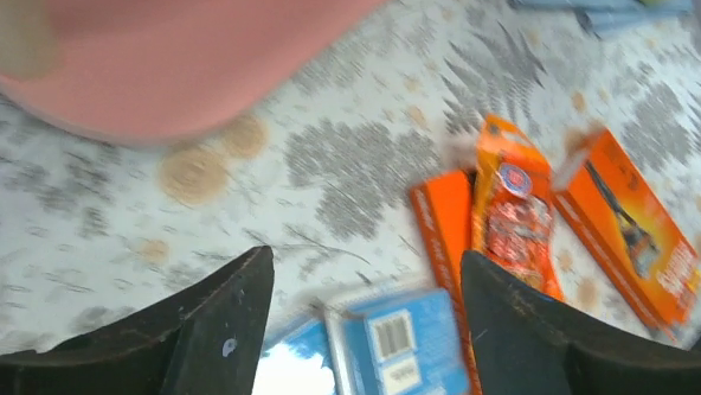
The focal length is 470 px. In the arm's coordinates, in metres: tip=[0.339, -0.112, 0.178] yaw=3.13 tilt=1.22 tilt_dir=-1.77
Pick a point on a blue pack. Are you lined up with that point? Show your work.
Blue pack: pixel (400, 337)
Spot straight below the gripper: (249, 298)
Error right in the picture ≈ 0.085 m
Error up in the picture ≈ -0.022 m
Picture right, in the arm's axes = (cos(yaw), sin(yaw)) = (cos(3.13), sin(3.13)) = (-1.000, 0.012)
Picture up, in the arm's axes = (-sin(yaw), cos(yaw)) = (-0.012, -1.000)
Move = error right * picture right + error up * picture up = 0.085 * (-1.000, 0.012) + (-0.022) * (-0.012, -1.000) = (-0.085, 0.023) m
New position = tip + move = (0.339, -0.112) + (-0.085, 0.023) = (0.254, -0.089) m
Distance to move = sqrt((-0.085)^2 + 0.023^2) = 0.088 m
Lined up (within 0.02 m)? 0.088 >= 0.02, so no
